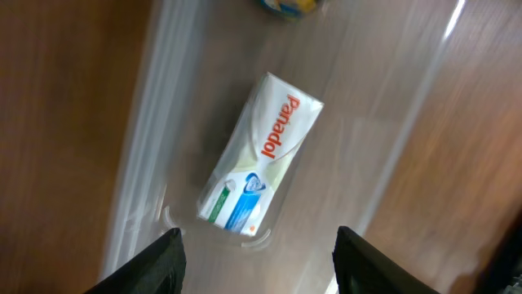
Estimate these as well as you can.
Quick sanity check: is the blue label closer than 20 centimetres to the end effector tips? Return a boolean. True
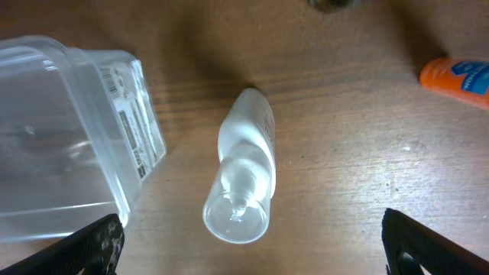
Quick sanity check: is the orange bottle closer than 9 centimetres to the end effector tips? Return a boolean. False
